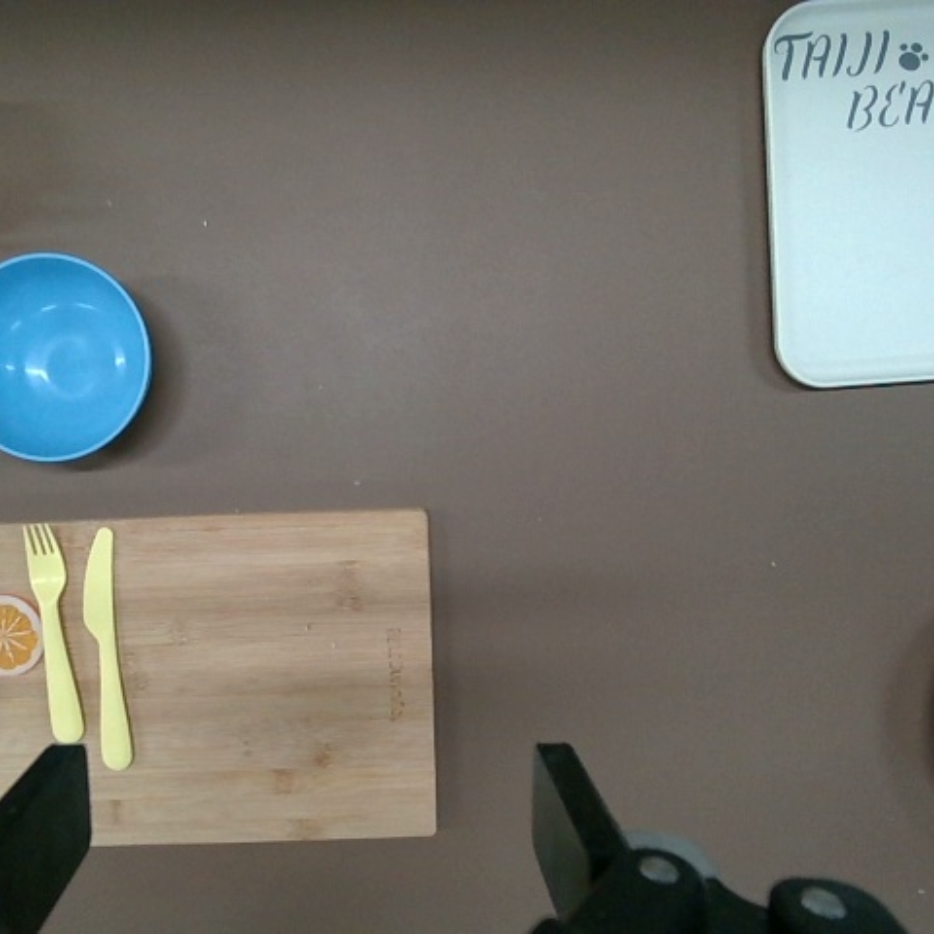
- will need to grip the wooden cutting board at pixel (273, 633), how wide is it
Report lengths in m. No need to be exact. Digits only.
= 0.25
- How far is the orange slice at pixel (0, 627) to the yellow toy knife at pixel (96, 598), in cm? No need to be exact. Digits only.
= 7
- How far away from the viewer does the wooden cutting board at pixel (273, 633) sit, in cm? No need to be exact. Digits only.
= 53
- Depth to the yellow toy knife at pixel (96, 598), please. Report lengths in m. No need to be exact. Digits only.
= 0.53
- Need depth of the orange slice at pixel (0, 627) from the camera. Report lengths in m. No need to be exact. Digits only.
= 0.53
